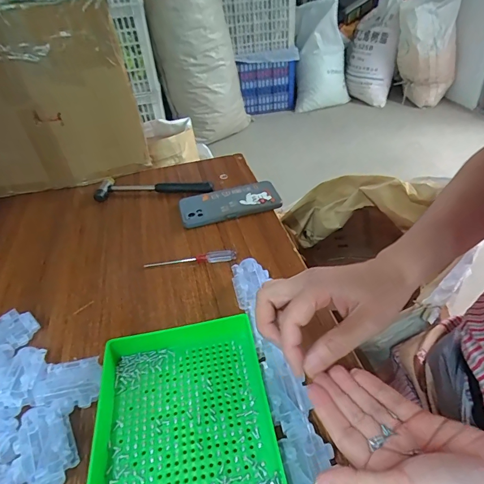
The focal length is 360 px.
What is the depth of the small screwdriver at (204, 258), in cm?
50.5
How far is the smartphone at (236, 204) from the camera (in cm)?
59.9
